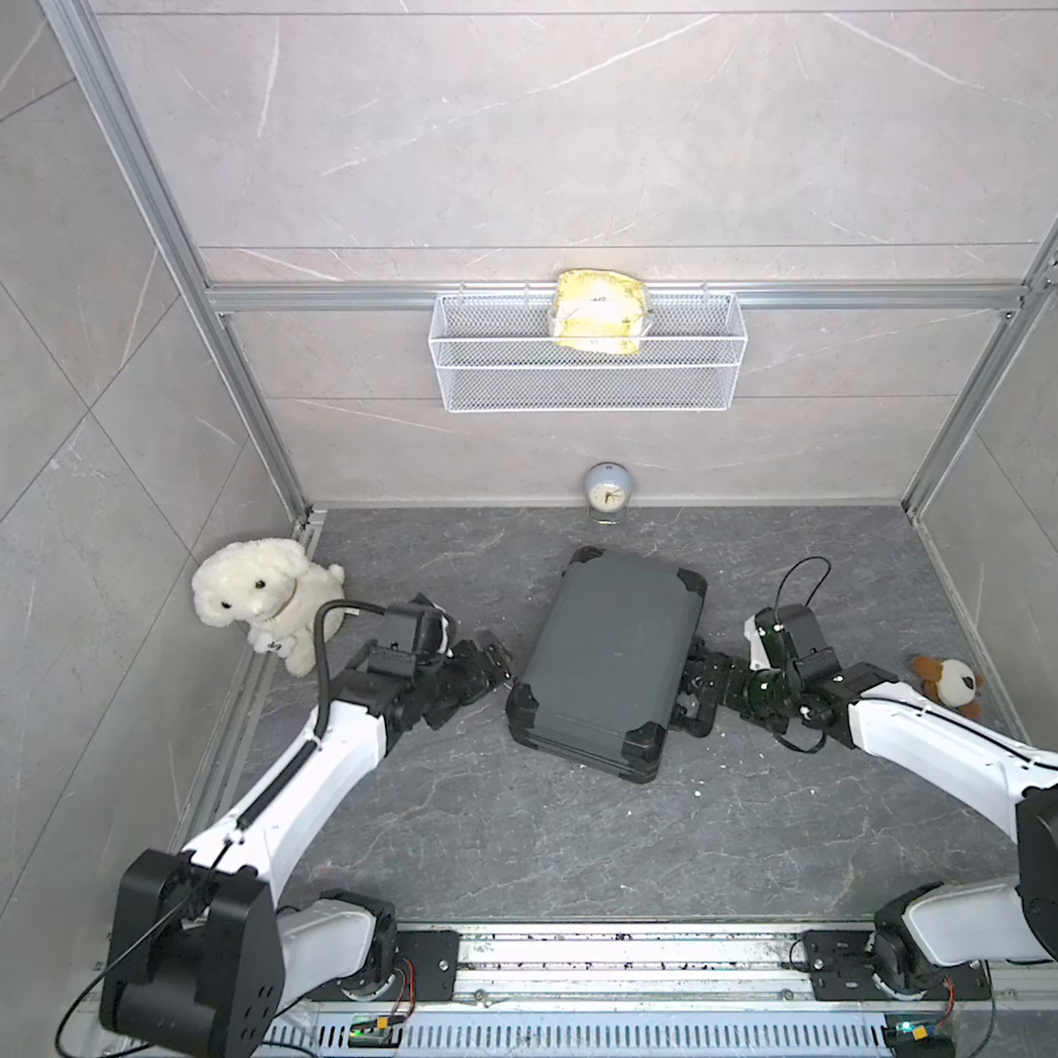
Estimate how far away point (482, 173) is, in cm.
82.0
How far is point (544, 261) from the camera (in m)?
0.916
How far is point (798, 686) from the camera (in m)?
0.686
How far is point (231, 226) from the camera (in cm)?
87.6
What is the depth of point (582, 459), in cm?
118.8
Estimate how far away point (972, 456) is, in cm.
111.9
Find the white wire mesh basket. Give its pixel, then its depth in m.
(486, 351), 0.918 m
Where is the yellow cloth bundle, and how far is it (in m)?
(597, 309), 0.871 m
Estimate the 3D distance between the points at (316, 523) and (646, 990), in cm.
95.0
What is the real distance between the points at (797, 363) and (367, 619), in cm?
81.9
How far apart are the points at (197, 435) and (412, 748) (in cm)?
56.6
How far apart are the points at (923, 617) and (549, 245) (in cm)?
83.4
